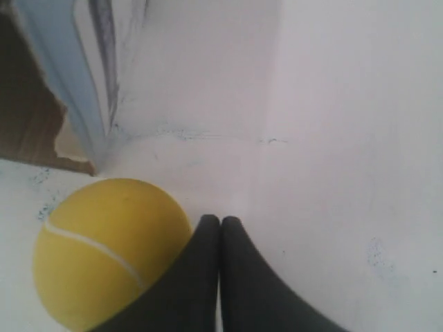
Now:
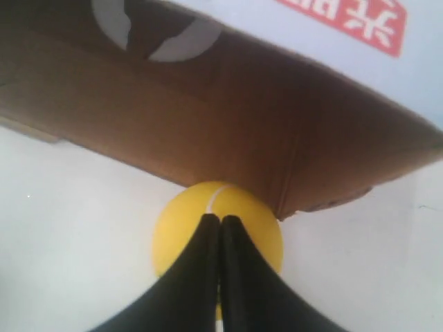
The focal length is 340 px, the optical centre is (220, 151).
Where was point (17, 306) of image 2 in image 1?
out of view
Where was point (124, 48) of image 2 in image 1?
out of view
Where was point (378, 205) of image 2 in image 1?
[218, 146]
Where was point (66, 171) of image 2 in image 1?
out of view
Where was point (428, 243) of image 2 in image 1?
[274, 179]
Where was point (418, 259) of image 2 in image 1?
[263, 196]
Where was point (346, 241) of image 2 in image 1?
[180, 189]
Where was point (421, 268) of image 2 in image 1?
[266, 205]
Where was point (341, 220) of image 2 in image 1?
[175, 168]
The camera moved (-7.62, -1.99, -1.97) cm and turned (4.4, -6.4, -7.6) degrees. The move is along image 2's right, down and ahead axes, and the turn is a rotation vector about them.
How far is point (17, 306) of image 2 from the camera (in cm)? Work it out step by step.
Match in image 1: out of view, so can't triangulate
Depth by eye ≈ 15.5 cm
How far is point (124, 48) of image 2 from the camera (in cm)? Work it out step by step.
Match in image 1: out of view, so can't triangulate
Depth by eye ≈ 20.2 cm
